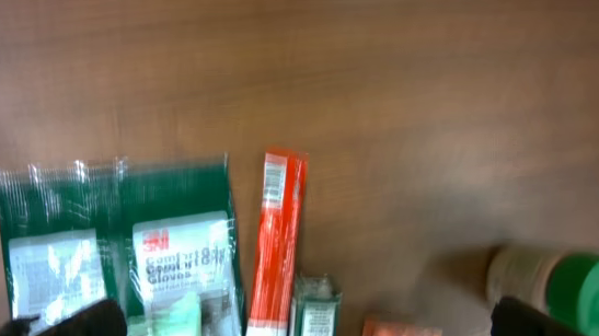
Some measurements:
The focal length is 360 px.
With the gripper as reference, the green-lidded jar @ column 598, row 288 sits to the right.
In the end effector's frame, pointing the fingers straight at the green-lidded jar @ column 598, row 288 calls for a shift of 0.189 metres to the right and 0.086 metres down.
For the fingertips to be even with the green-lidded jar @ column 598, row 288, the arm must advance 0.109 metres.
